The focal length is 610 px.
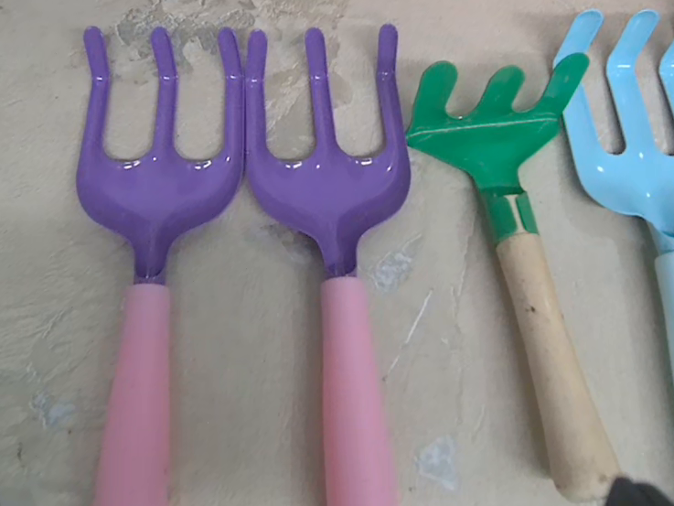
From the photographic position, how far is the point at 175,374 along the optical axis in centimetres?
24.5

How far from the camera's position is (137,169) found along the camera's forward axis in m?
0.26

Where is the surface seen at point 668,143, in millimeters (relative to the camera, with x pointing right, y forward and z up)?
(152, 285, 49)

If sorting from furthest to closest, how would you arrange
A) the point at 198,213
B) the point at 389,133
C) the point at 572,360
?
the point at 389,133, the point at 198,213, the point at 572,360

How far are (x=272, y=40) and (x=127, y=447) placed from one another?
0.592 feet

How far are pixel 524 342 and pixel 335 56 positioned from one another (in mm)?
149

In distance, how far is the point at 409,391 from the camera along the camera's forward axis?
0.25m

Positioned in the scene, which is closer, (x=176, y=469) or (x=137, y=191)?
(x=176, y=469)

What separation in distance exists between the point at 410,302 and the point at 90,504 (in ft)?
0.45

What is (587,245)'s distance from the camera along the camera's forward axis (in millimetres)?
270

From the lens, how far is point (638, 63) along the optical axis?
0.30m

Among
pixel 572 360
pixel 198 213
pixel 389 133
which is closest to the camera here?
pixel 572 360

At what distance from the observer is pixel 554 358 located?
0.23m

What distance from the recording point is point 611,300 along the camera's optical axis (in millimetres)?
263

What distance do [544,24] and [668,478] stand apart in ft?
0.64

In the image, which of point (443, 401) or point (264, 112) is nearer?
point (443, 401)

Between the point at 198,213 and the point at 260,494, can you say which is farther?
the point at 198,213

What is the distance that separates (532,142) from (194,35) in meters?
0.17

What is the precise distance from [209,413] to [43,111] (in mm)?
150

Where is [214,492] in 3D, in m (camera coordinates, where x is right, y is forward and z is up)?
(-0.045, 0.234, -0.080)

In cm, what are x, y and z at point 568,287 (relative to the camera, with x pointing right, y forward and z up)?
(9.6, 26.4, -1.2)

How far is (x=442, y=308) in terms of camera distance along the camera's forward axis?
0.846ft

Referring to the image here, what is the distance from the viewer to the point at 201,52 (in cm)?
28.8
